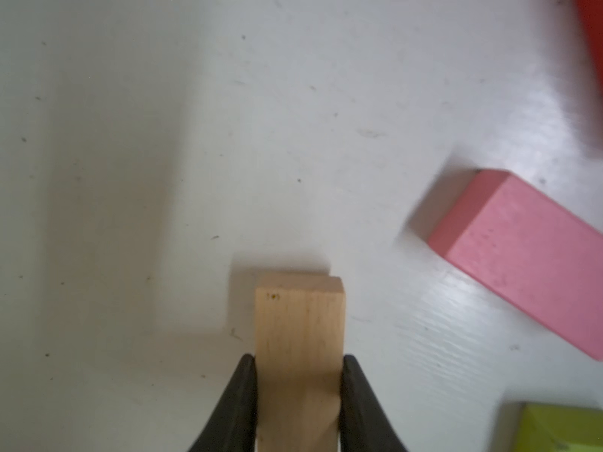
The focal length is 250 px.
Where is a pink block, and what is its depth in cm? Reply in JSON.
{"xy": [512, 239], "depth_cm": 7.4}
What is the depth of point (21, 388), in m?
0.14
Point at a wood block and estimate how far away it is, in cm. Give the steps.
Location: (299, 302)
Edges: (255, 362), (342, 363)
Size in pixels = √((342 − 255)² + (363 − 362)²) = 87 px
True size ≈ 2.7 cm
Distance = focal length × true size ÷ size in pixels = 250 × 2.7 ÷ 87 = 7.8 cm
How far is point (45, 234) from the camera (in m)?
0.11
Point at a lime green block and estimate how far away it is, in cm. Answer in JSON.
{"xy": [555, 429], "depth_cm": 8.8}
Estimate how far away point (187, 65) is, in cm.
8.6
